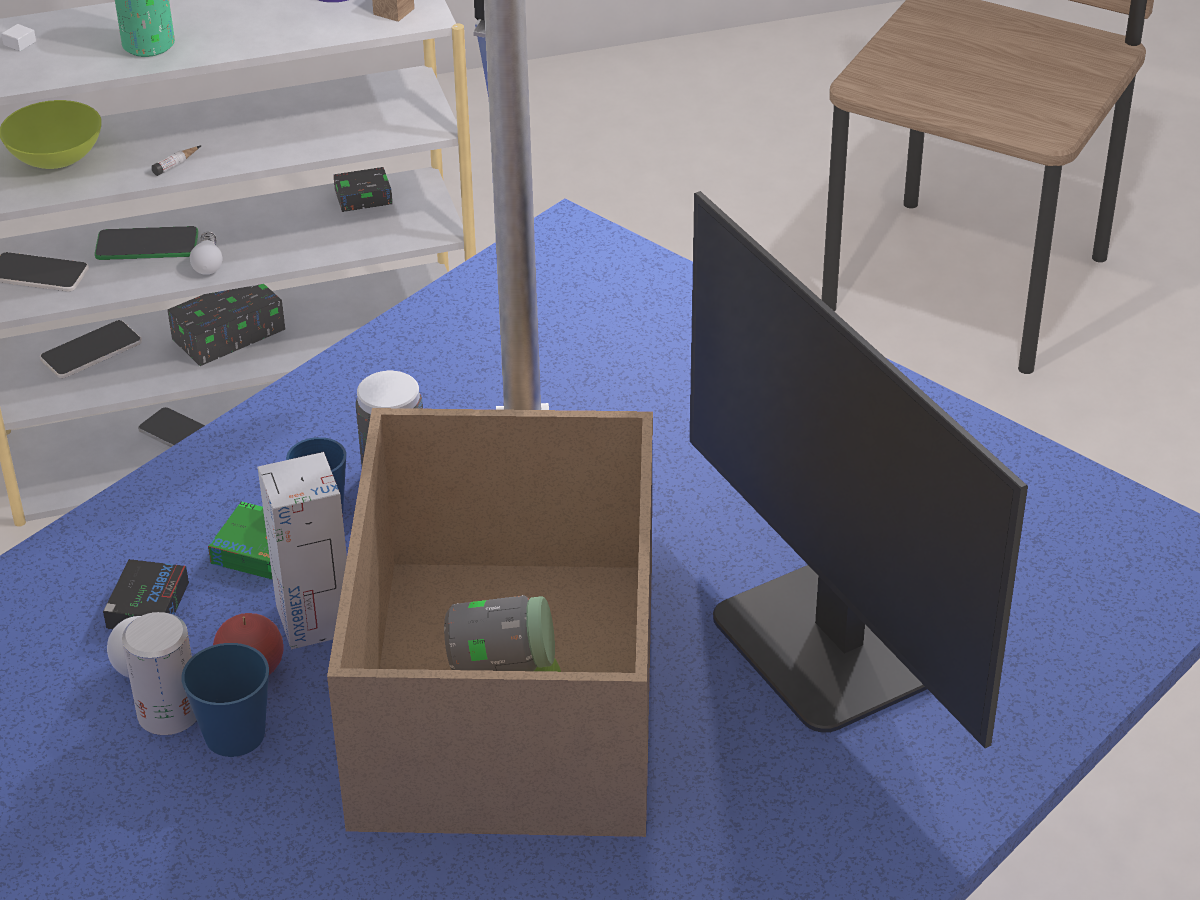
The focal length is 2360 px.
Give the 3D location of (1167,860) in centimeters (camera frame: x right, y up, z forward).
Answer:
(79.3, -57.3, 329.8)

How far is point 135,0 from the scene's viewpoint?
11.132ft

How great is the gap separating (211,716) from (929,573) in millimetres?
734

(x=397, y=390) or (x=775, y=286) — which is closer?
(x=775, y=286)

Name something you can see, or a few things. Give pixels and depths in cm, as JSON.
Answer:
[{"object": "jar", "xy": [500, 634], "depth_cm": 235.9}, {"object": "monitor", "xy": [847, 500], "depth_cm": 238.3}]

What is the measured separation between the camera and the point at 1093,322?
4.25 m

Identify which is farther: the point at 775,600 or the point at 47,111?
the point at 47,111

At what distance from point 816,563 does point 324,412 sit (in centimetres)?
69.6

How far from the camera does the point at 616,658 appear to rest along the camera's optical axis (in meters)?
2.54

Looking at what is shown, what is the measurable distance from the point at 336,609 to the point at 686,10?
8.993 feet

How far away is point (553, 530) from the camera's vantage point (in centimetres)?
261.3

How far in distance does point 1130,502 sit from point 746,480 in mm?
479

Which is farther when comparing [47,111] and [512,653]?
[47,111]

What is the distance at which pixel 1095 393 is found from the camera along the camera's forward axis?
4.09m

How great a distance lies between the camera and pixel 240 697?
2.47 m

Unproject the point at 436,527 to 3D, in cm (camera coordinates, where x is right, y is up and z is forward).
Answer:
(-18.1, -8.6, 261.5)

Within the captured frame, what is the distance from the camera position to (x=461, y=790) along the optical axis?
231.3 cm

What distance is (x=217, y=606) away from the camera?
102.68 inches
